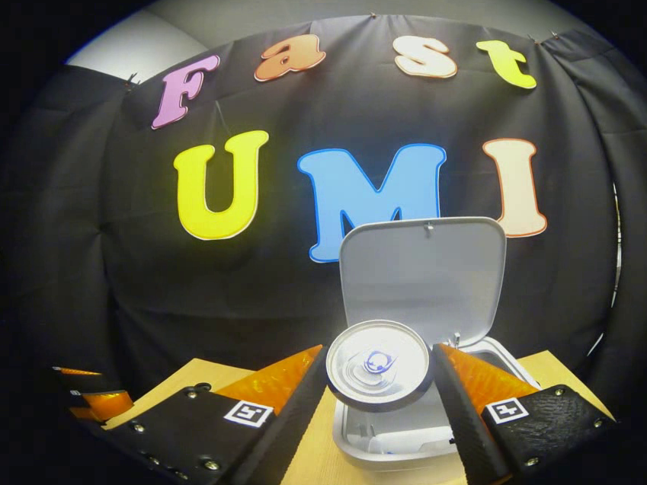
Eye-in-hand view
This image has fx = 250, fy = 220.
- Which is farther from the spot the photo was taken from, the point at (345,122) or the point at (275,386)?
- I think the point at (345,122).
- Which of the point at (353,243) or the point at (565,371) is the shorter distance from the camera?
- the point at (353,243)
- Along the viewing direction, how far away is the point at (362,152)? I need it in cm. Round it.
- 54 centimetres, roughly.
